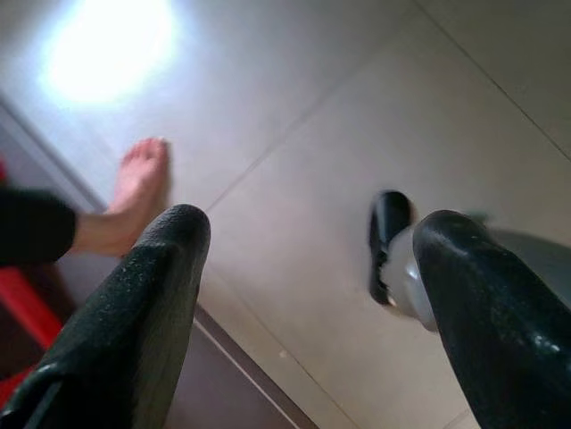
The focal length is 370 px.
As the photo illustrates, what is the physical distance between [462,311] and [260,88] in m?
0.604

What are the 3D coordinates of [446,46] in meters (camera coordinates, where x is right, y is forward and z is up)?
(0.259, 0.592, 0.273)

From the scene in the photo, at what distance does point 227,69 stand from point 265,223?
0.275 m

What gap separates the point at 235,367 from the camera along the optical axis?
64.4cm

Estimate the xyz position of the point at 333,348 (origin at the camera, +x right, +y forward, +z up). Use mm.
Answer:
(80, 638, -237)

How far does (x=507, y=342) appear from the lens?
0.199ft

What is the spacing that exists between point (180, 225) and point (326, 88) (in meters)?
0.574

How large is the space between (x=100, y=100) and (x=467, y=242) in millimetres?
722

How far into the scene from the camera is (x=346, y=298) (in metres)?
0.628

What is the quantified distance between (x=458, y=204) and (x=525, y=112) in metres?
0.180

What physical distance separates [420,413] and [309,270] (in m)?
0.313

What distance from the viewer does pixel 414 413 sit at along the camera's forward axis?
626 mm

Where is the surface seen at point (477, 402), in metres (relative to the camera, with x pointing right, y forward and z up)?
(0.038, 0.072, -0.038)

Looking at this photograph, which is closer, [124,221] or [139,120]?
[124,221]

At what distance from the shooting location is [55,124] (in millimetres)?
666

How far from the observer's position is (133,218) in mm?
559

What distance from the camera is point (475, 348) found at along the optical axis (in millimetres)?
71

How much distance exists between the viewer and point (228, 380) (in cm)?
64.5

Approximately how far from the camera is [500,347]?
0.205 feet
